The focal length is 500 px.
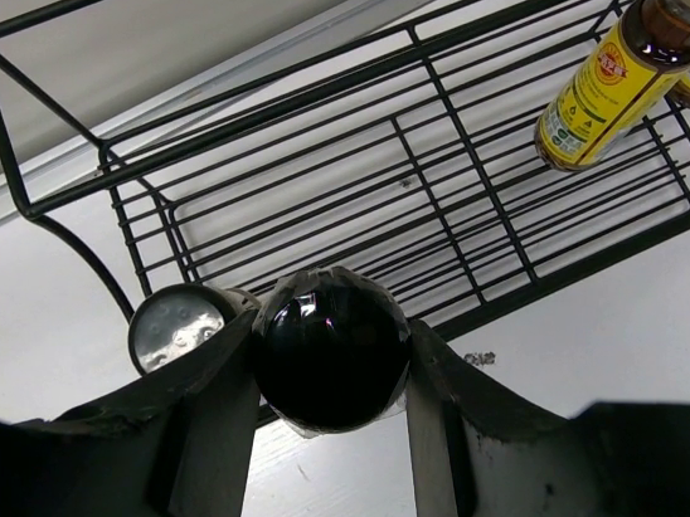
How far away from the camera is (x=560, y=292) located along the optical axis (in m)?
0.43

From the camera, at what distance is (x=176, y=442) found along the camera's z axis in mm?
74

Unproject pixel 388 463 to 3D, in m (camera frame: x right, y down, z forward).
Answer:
(0.036, 0.170, 0.404)

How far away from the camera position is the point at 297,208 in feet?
1.45

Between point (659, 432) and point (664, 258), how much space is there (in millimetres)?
484

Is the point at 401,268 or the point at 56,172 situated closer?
the point at 401,268

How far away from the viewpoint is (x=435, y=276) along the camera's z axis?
1.408ft

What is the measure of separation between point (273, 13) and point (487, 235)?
28.6cm

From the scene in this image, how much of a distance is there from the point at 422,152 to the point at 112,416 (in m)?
0.41

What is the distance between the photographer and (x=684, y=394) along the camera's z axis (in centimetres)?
41.4

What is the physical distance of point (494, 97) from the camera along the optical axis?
1.524ft

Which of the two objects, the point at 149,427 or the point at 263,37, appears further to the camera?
the point at 263,37

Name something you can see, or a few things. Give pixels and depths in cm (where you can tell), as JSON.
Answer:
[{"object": "glossy black lid", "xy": [330, 364], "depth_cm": 12.0}, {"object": "grey-sheened lid", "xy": [179, 326], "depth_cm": 18.2}, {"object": "black wire rack", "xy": [455, 128]}]

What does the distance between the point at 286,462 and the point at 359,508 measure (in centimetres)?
7.1

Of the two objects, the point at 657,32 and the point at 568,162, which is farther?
the point at 568,162

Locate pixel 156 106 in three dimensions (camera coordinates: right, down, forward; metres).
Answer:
(-0.181, -0.147, 0.481)

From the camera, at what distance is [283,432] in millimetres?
409

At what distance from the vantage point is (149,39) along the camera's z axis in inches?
16.51
